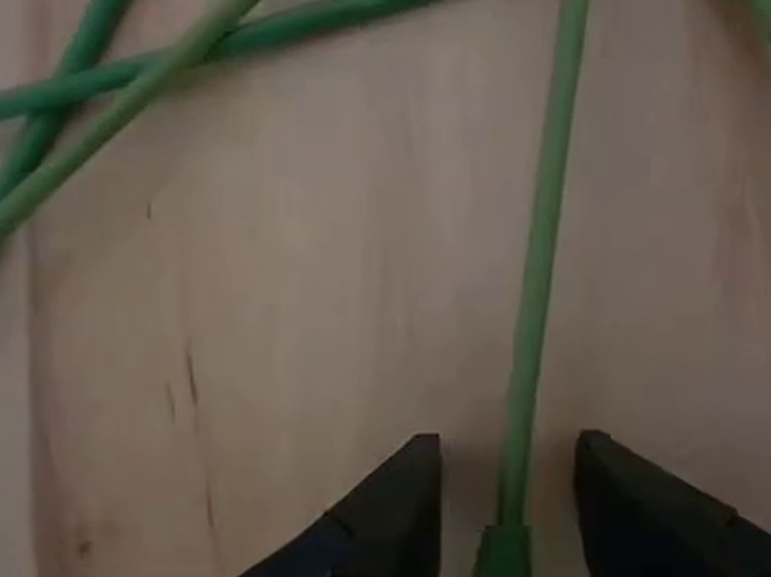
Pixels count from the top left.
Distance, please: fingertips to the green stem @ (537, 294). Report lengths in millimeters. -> 30
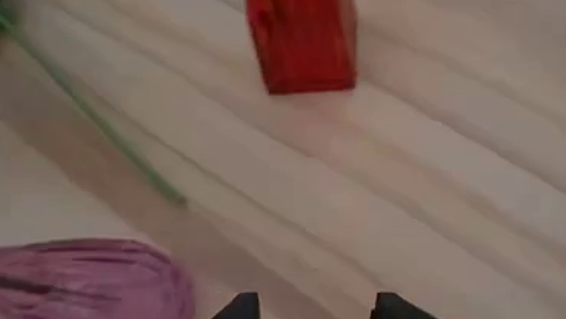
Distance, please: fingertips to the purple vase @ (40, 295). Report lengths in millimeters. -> 224
